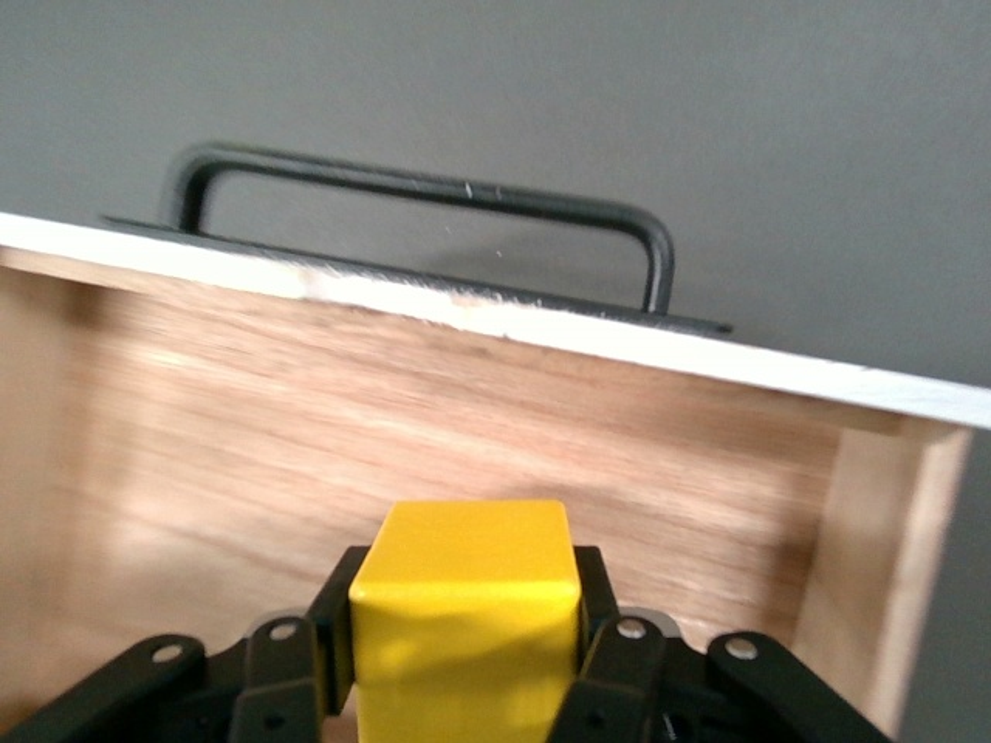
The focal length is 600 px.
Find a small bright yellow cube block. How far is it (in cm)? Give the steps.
Location: (466, 588)
Endpoints: (352, 621), (578, 621)
Size in the image = 578 - 352 = 226 px
Physical size ≈ 4.7 cm
Depth = focal length × physical size / size in the image = 600 × 4.7 / 226 = 12.5 cm
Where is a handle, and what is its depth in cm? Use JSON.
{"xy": [202, 163], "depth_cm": 20.8}
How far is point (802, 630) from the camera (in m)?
0.211
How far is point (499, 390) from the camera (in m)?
0.218
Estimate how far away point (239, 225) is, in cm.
34.2
